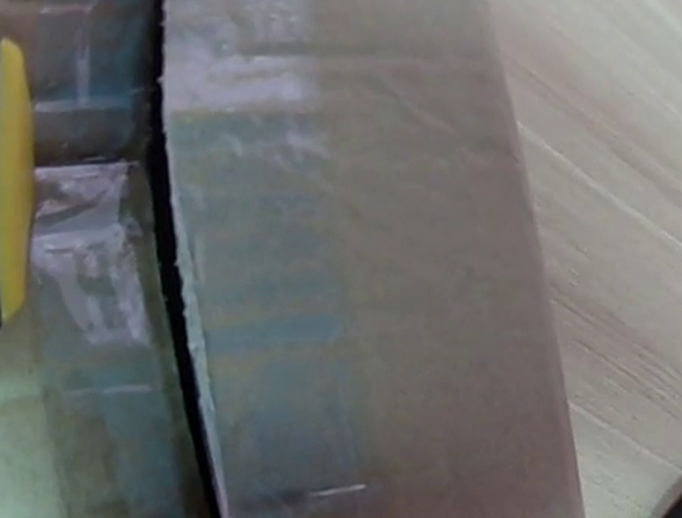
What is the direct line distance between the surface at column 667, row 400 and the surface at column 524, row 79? Approximately 19.9 cm
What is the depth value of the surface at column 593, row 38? Approximately 35.0 cm
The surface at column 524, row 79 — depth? Approximately 32.7 cm
